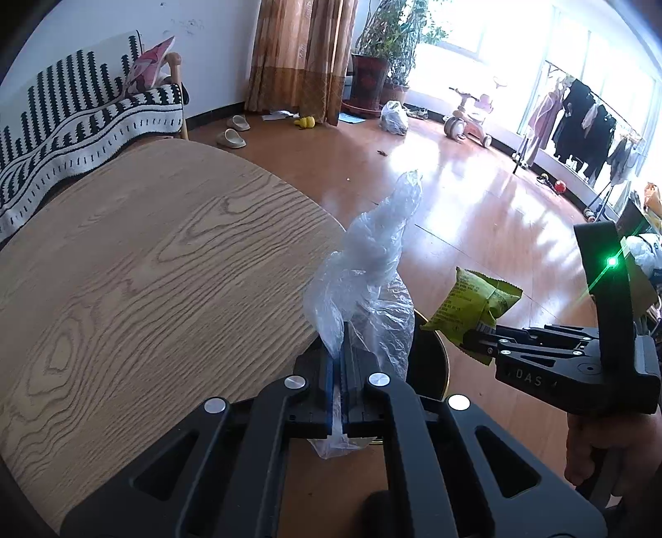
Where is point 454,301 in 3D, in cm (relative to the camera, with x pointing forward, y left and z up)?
(20.5, -10.9, -2.9)

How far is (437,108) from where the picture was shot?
7.509ft

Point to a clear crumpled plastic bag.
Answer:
(372, 265)

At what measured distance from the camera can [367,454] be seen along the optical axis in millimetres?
450

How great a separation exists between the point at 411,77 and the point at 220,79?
205.6 cm

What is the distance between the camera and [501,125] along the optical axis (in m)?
2.061

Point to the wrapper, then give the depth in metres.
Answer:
(472, 306), 0.193 metres

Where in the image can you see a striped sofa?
(83,120)

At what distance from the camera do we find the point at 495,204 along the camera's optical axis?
4.225 feet

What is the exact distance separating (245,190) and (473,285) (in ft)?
0.860

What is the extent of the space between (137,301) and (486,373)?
81.6 cm

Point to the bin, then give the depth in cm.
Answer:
(430, 360), 39.9 cm

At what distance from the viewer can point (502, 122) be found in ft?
6.660

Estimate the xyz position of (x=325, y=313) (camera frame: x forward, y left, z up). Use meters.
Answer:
(0.111, 0.002, -0.020)

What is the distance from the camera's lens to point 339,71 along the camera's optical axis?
1.380 meters

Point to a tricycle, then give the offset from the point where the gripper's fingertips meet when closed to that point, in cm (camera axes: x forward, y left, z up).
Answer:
(467, 120), offset (183.2, -137.1, 152.0)

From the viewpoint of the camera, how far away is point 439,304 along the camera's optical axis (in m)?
0.753

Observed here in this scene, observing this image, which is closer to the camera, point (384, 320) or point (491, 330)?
point (384, 320)

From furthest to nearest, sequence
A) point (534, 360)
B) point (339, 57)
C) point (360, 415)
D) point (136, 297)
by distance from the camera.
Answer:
point (339, 57), point (136, 297), point (534, 360), point (360, 415)

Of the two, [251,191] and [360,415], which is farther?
[251,191]

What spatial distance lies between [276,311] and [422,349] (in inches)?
13.07

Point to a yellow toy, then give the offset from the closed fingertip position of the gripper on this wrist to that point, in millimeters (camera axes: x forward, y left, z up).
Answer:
(305,122), offset (1445, 184, 1062)

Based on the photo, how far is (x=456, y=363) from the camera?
2.049 ft
